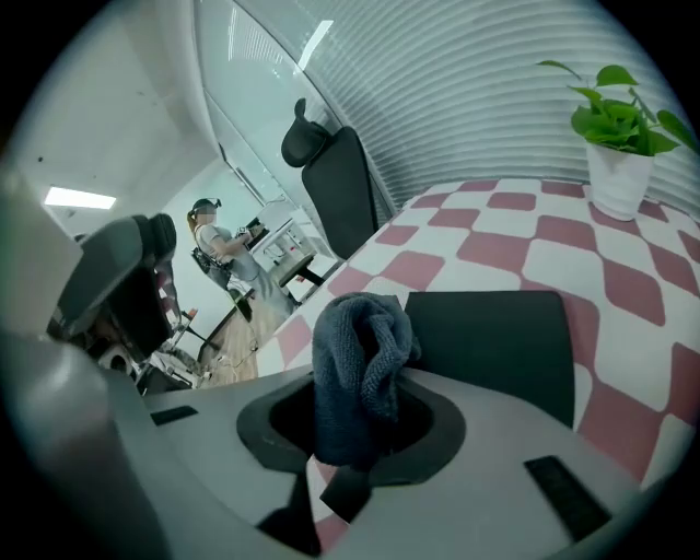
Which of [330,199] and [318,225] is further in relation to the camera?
[318,225]

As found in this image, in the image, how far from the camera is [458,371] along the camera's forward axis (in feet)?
0.335

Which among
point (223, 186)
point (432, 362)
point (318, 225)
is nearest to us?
point (432, 362)

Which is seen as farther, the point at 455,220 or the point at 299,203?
the point at 299,203

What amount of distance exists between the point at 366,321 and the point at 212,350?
3803 mm

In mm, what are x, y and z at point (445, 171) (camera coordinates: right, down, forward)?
(262, -302, 372)

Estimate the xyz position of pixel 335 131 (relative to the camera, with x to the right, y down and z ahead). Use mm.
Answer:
(-58, -533, 473)

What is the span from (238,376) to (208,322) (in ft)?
7.083

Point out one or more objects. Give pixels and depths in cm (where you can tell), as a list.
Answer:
- notebook (493, 339): 10.0 cm
- cloth (356, 360): 7.4 cm
- plant (619, 119)

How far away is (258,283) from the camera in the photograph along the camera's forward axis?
139.9 cm

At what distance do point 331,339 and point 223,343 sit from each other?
335.1 centimetres

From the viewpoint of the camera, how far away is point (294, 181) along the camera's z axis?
1.060 metres

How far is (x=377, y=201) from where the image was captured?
639 millimetres

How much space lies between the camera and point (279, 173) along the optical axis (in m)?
1.123

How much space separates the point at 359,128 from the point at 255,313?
2.768 m

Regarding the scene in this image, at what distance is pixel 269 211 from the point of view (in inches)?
54.18

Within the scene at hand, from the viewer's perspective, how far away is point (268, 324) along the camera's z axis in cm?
196.9

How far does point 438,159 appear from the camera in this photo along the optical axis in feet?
1.182
